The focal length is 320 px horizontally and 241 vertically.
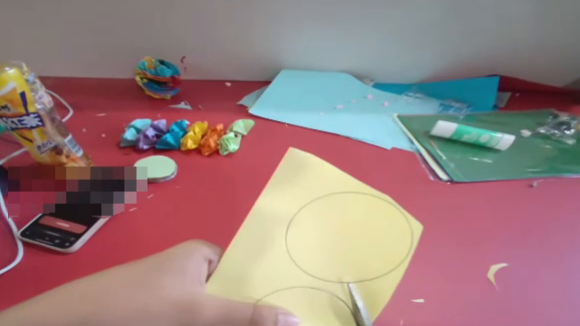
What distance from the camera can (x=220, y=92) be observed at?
655 millimetres

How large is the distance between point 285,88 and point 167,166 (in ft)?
1.018

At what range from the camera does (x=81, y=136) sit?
1.643ft

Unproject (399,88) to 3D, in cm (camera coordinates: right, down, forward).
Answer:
(20.7, -18.1, 71.2)

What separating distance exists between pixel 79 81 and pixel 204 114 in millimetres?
282

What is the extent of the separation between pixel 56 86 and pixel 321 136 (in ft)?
1.702

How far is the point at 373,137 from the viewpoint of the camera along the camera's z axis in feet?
1.818

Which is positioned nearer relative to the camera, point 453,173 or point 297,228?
point 297,228

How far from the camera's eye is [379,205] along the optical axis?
0.161m

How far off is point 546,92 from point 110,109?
82.9cm

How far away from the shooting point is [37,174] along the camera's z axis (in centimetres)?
47.6

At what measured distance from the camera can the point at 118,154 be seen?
466mm

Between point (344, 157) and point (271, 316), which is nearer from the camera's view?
point (271, 316)

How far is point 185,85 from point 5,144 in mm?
343

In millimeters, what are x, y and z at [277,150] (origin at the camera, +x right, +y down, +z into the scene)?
(-21, -22, 519)

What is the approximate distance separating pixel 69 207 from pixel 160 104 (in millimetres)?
295

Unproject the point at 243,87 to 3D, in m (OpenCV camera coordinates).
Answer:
(-0.093, -0.187, 0.677)

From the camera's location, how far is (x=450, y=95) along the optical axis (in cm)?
67.7

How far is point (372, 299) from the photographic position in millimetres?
155

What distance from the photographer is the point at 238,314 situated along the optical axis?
124mm
